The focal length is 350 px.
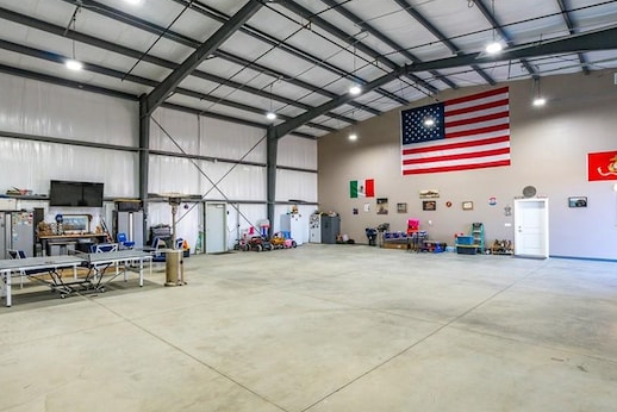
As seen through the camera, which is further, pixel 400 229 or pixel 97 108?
pixel 400 229

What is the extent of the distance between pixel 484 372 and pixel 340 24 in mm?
7966

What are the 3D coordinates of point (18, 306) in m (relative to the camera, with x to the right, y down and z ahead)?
(-4.62, 1.61, 5.58)

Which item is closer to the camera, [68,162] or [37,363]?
[37,363]

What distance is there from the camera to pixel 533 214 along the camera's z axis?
36.7 feet

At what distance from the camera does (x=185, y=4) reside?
729 centimetres

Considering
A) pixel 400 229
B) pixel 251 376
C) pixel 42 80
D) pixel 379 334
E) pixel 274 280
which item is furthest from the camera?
pixel 400 229

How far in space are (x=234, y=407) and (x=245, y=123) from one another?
12.9m

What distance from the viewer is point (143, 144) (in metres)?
11.3

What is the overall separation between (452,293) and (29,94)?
11528 millimetres

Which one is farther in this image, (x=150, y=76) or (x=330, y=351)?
(x=150, y=76)

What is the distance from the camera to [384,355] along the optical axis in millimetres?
3549

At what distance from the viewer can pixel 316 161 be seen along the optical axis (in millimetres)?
17485

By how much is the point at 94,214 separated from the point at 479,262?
11.5 metres

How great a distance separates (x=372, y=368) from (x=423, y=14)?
7819mm

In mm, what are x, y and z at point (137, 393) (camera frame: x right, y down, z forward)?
(-1397, 1537, 2844)

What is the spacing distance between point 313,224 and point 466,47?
396 inches

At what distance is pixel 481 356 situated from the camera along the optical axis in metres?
3.49

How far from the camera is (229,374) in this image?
10.4 ft

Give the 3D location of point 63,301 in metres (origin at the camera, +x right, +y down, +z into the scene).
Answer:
(-4.12, 1.62, 5.89)

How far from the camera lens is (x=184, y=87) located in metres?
11.3

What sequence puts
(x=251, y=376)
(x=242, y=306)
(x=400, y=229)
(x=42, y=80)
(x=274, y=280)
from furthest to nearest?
(x=400, y=229) > (x=42, y=80) > (x=274, y=280) > (x=242, y=306) > (x=251, y=376)

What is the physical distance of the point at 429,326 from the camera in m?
4.42
